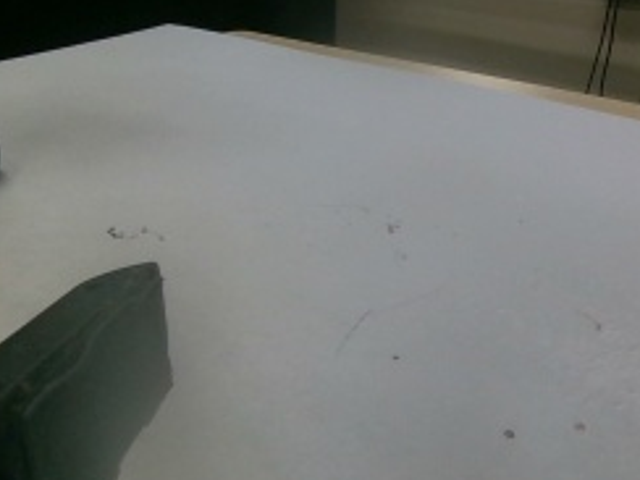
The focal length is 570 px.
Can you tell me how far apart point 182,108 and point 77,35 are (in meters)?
0.769

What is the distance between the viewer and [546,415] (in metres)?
0.168

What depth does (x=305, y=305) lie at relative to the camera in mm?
223

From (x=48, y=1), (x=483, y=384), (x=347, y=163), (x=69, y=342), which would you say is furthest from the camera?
(x=48, y=1)

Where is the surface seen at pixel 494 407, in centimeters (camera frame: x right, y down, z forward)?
(5.5, 5.3, 17.3)

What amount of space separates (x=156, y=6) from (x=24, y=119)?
82.1cm

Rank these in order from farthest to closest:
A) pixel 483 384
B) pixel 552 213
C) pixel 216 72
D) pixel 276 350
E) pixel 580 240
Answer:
pixel 216 72
pixel 552 213
pixel 580 240
pixel 276 350
pixel 483 384

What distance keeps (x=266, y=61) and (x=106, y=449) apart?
0.500 meters

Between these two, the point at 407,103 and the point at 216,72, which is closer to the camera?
the point at 407,103

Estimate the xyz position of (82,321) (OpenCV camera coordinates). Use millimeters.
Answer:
(-28, 10, 70)

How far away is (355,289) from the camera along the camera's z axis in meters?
0.230

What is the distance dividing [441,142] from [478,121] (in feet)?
0.151

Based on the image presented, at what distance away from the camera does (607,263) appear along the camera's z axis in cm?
23.5

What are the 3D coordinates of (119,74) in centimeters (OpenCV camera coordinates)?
(-16.9, -14.1, 50.7)

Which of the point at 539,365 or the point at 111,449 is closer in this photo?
the point at 111,449

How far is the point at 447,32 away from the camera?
1.551 meters

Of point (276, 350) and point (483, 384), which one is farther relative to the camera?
point (276, 350)

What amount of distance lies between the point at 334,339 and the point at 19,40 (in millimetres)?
1016

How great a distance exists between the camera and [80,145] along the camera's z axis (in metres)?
0.374

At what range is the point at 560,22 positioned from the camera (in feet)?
4.456

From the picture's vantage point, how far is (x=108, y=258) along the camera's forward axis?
0.260 m

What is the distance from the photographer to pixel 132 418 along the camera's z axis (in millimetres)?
77

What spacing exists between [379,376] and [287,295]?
0.189ft
